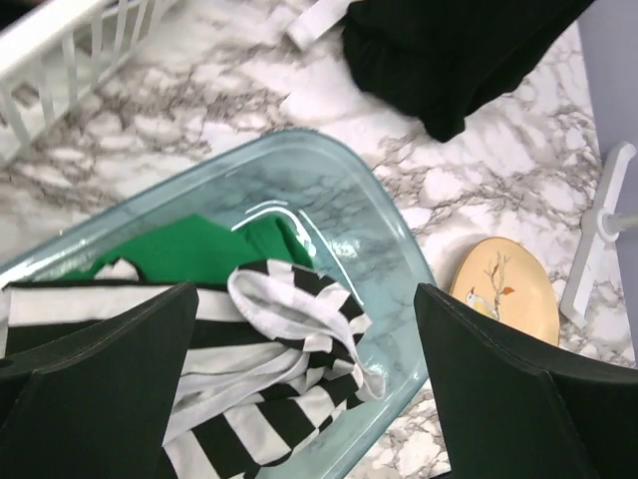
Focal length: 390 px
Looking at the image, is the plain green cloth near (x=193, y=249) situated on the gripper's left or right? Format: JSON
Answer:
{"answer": "left"}
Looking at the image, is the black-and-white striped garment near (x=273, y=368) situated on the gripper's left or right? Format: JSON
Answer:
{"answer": "left"}
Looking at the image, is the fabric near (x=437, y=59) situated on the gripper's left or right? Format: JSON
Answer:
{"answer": "right"}
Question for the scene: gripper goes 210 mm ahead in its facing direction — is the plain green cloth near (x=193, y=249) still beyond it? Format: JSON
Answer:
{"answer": false}
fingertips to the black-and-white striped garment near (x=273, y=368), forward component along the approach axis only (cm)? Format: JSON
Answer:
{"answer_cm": 2.0}
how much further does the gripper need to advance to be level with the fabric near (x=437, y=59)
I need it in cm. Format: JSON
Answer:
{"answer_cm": 35.1}
